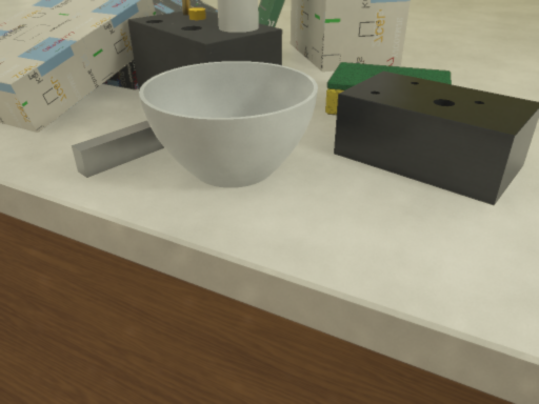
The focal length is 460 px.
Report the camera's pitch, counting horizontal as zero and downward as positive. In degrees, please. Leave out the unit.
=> 32
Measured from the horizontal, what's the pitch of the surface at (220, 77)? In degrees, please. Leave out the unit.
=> 79
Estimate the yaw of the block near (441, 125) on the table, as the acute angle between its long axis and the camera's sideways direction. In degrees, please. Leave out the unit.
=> 39
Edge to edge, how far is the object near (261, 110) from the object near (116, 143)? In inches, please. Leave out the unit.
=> 0.7
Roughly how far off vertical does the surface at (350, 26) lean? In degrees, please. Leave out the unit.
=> 0
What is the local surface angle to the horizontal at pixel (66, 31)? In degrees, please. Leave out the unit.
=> 14
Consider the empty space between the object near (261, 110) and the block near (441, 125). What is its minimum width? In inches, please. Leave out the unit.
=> 0.8
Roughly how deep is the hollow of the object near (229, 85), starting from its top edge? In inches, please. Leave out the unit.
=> 2.2
